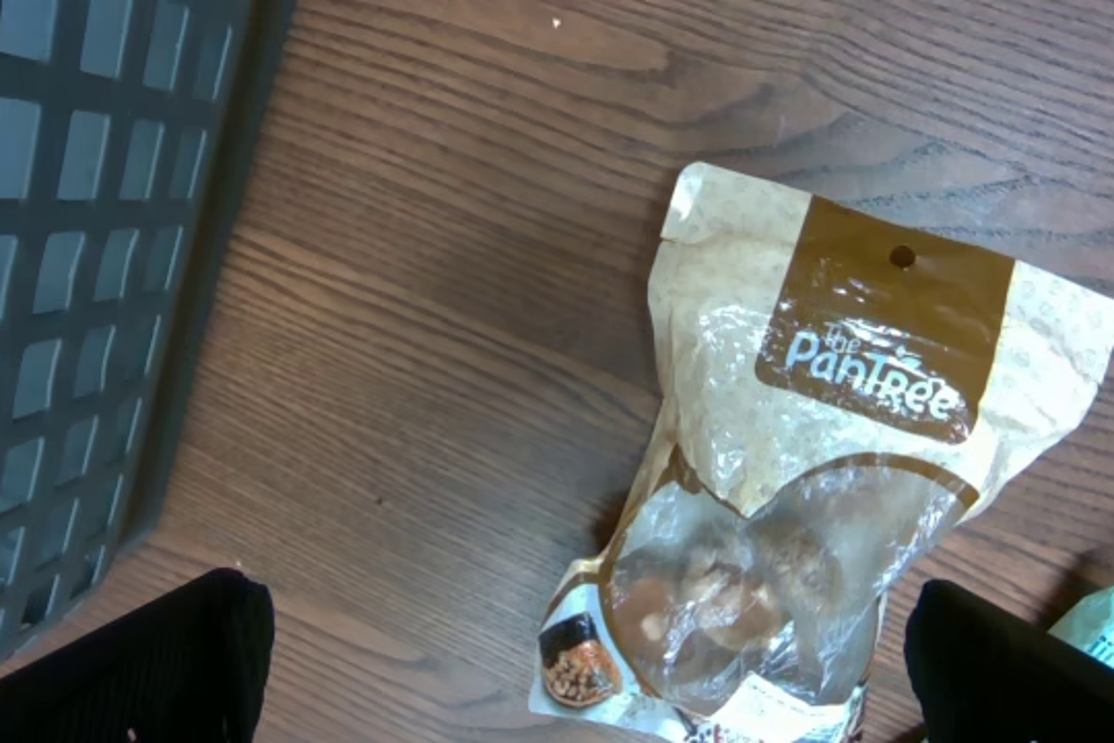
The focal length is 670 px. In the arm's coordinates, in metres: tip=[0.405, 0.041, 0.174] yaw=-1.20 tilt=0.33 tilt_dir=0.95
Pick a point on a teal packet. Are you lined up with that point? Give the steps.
Teal packet: pixel (1112, 628)
Where the gripper would land: (660, 392)
Gap right in the image ~ 0.158 m
Gap up in the image ~ -0.072 m
Image right, in the arm's axes = (cos(yaw), sin(yaw)) = (cos(-1.20), sin(-1.20)) = (0.362, -0.932)
Image up, in the arm's axes = (-sin(yaw), cos(yaw)) = (0.932, 0.362)
Move = gap right * image right + gap up * image up = 0.158 * (0.362, -0.932) + (-0.072) * (0.932, 0.362) = (-0.010, -0.173) m
Target = tip + move = (0.405, 0.041) + (-0.010, -0.173) = (0.395, -0.132) m
Length of the move = sqrt((-0.010)**2 + (-0.173)**2) = 0.173 m
Lined up (within 0.02 m)? 0.173 >= 0.02, so no
